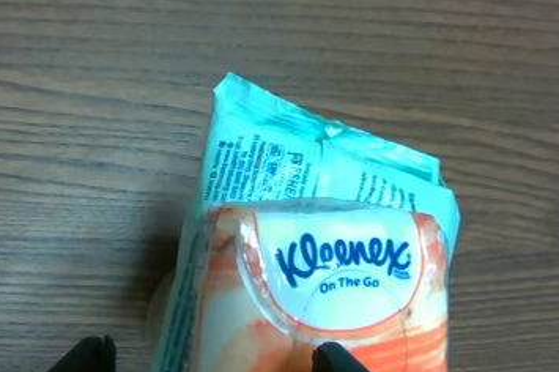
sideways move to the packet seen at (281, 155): right: 0.7 inches
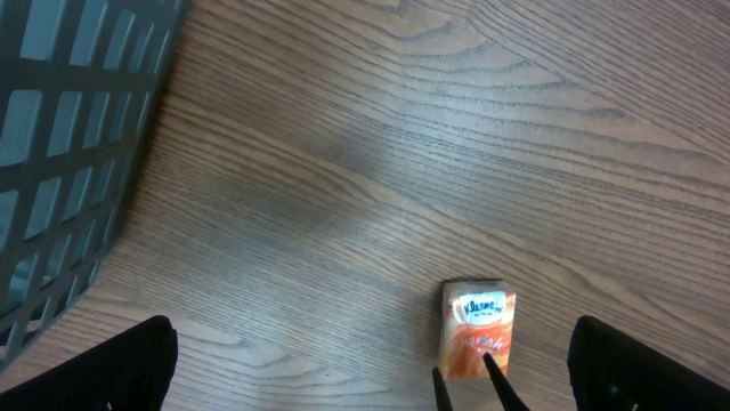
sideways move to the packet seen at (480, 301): right: 3.4 inches
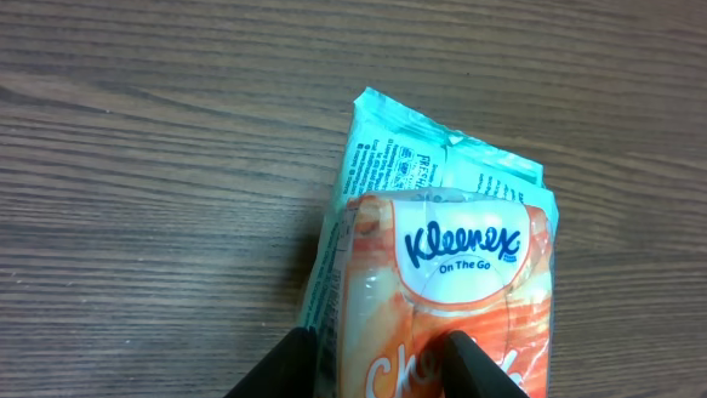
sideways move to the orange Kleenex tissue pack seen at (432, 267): right: 0.4 inches
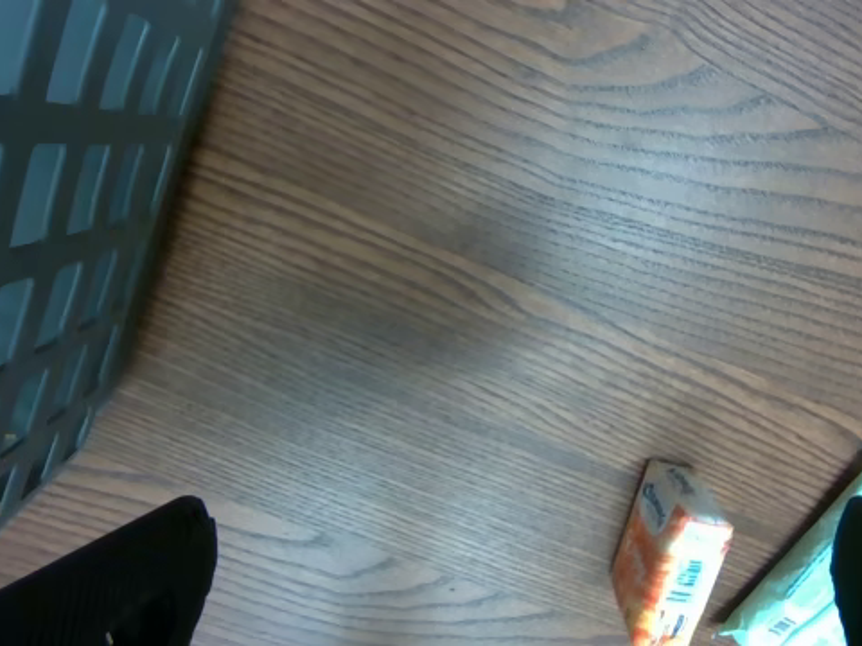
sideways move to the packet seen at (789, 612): right: 5.8 inches
